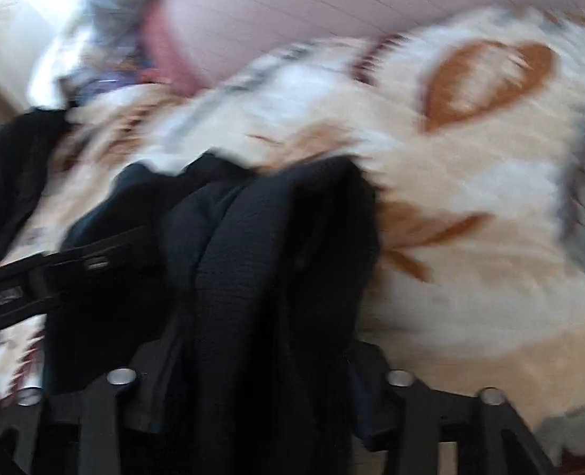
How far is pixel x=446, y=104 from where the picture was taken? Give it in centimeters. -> 20.2 cm
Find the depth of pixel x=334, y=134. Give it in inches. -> 9.2 in
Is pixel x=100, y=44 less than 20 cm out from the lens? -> No
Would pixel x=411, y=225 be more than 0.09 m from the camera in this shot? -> Yes
